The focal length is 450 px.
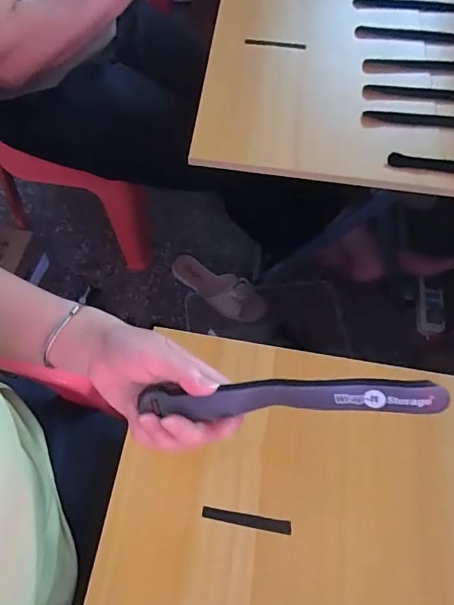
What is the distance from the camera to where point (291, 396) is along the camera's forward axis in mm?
299

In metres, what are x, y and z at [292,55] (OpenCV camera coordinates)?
(0.092, -0.351, 0.631)

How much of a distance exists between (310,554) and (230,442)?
0.127m

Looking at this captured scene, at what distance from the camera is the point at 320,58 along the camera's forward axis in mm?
630

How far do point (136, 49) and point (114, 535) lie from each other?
817 mm

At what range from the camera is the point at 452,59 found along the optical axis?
657 millimetres

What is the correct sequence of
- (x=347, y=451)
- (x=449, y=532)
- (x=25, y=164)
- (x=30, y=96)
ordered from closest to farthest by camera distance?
(x=449, y=532) → (x=347, y=451) → (x=30, y=96) → (x=25, y=164)

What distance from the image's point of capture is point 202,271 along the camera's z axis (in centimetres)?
104.7

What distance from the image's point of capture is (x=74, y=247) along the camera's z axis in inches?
45.82

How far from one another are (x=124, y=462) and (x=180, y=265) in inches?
27.05

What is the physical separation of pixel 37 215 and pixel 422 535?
1.181 metres

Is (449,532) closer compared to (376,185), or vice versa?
(449,532)

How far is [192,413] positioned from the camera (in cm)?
31.6

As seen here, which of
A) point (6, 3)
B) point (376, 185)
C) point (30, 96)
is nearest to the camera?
point (376, 185)

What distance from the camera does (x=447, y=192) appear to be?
1.726 feet

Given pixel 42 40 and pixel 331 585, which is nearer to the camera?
pixel 331 585

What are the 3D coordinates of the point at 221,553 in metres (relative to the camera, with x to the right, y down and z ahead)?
(-0.005, 0.222, 0.408)

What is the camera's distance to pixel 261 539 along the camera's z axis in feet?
1.433

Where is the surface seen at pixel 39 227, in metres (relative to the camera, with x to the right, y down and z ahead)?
(-0.513, -0.205, 1.216)

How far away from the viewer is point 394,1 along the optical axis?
71.5cm

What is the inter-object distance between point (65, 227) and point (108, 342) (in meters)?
0.977

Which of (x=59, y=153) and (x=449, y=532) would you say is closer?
(x=449, y=532)

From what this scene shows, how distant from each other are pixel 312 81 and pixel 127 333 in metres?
0.463
